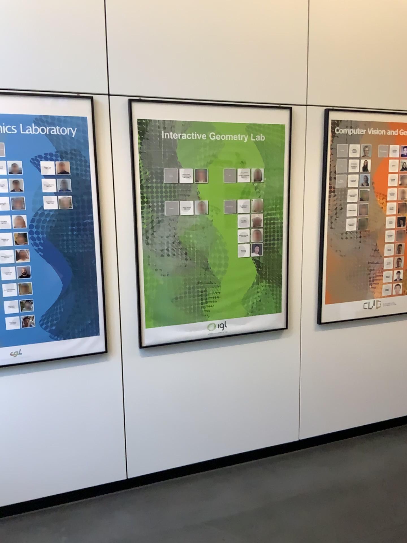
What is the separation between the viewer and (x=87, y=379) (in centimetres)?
241

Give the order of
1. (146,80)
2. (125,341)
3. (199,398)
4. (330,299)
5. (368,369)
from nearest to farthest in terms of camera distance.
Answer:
(146,80) → (125,341) → (199,398) → (330,299) → (368,369)

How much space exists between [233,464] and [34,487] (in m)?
1.14

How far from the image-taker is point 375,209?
112 inches

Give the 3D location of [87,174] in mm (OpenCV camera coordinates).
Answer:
(-570, -451, 2225)

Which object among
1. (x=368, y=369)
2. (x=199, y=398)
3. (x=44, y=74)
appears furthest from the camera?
(x=368, y=369)

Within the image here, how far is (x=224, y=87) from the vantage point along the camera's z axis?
7.93 feet

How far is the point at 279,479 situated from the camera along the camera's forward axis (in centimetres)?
264

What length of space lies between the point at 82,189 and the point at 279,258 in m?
1.18

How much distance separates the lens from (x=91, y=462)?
2.49m

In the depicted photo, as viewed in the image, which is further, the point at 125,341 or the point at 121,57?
the point at 125,341

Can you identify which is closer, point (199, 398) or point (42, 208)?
point (42, 208)

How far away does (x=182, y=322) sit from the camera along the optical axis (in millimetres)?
2529

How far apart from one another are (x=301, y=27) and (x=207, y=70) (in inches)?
24.4

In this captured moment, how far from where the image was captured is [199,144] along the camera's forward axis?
240 cm

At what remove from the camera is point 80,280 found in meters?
2.30

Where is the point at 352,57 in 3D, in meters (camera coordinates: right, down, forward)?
(0.88, -1.22, 2.66)

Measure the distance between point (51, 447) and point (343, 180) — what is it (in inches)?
88.5

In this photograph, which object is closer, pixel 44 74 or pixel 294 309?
pixel 44 74

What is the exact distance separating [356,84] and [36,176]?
1.91 m

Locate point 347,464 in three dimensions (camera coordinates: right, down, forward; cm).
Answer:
(89, 123, 279)

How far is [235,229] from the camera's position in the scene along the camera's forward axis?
2.54 metres

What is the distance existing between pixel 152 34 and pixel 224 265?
1.25 m
